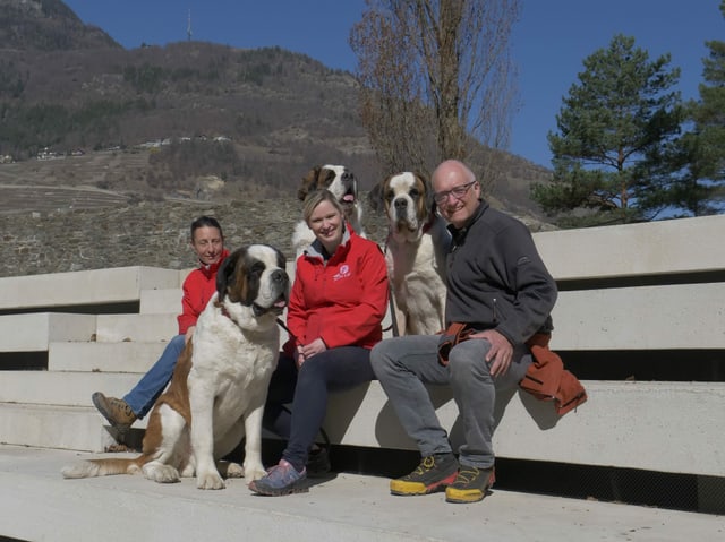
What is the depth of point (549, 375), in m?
3.094
